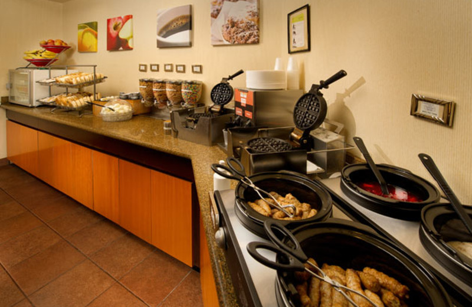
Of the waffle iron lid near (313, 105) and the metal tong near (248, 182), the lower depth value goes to the metal tong.
